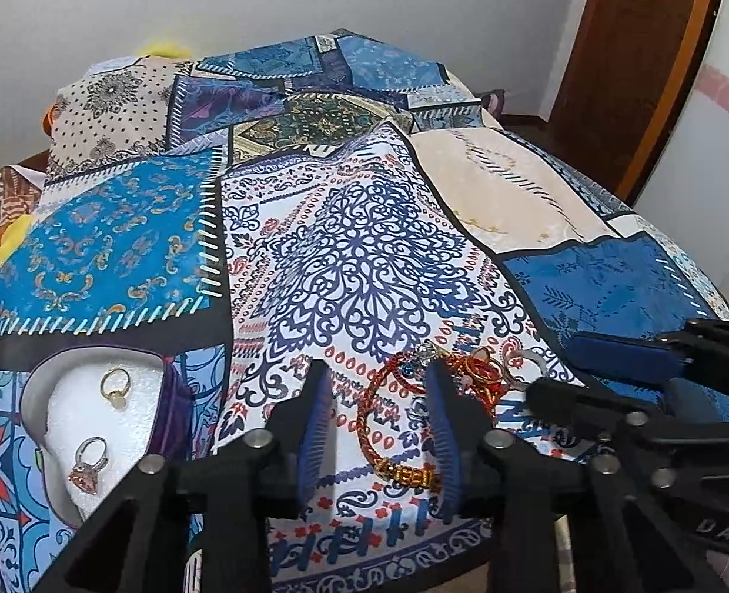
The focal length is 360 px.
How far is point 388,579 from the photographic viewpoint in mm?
88

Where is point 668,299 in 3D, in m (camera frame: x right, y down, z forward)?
(0.231, 0.006, 0.203)

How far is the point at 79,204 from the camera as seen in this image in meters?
0.25

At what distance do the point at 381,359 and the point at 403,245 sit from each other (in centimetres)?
7.0

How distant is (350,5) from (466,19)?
0.58 meters

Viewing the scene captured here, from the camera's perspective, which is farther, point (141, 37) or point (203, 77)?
point (141, 37)

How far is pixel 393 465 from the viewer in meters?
0.12

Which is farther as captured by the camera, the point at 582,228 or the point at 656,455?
the point at 582,228

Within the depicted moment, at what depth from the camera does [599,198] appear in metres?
0.31

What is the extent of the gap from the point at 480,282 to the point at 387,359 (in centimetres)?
6.9

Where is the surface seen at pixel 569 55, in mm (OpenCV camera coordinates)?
(1173, -1380, 1483)

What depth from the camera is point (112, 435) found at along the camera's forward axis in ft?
0.44

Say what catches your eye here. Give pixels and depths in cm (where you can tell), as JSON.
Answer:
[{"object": "white foam tray", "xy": [103, 413], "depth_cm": 14.0}, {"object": "pink stone", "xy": [87, 467]}, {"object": "gold ring", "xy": [114, 384]}, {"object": "bed", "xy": [320, 230], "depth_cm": 20.8}, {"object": "red braided bracelet", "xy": [374, 429]}]

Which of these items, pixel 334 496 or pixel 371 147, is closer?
pixel 334 496

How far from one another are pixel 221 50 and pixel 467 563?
4.996ft

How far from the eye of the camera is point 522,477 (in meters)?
0.07

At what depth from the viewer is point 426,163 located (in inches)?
10.99

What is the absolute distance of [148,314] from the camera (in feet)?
0.67
